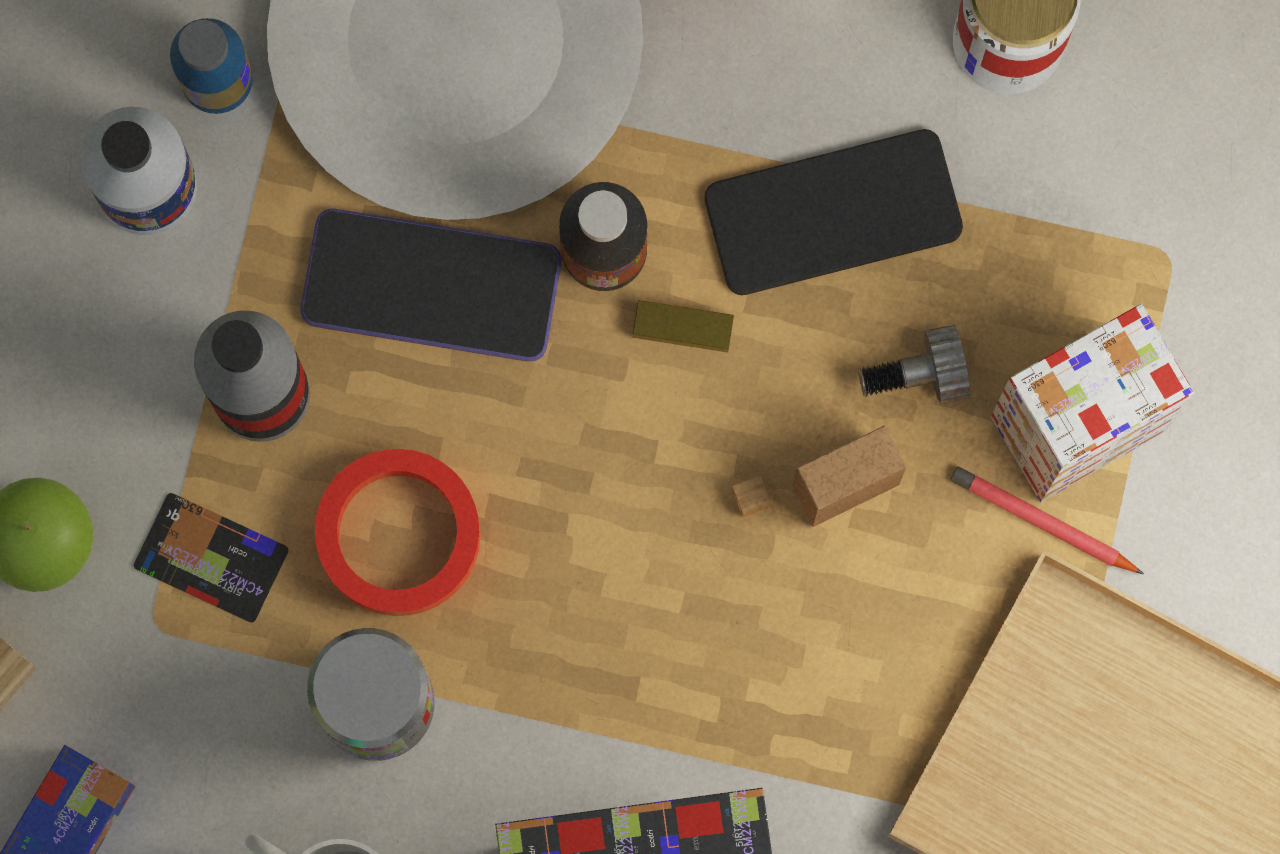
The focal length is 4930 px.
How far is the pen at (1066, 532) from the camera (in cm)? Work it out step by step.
Physical size ≈ 13.6 cm
Edges: (953, 472), (1143, 573)
Size in the image = √((1143 - 953)² + (573 - 472)²) = 215 px
Depth = focal length × physical size / size in the image = 4930 × 13.6 / 215 = 311.9 cm
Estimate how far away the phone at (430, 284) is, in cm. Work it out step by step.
Physical size ≈ 15.9 cm
Edges: (308, 265), (553, 305)
Size in the image = √((553 - 308)² + (305 - 265)²) = 248 px
Depth = focal length × physical size / size in the image = 4930 × 15.9 / 248 = 316.1 cm
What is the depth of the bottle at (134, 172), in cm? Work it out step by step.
Physical size ≈ 6.4 cm
Edges: (93, 193), (184, 148)
Size in the image = √((184 - 93)² + (193 - 148)²) = 102 px
Depth = focal length × physical size / size in the image = 4930 × 6.4 / 102 = 309.3 cm
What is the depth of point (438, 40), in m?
3.18
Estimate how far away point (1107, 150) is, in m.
3.18
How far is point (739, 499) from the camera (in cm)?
312.6
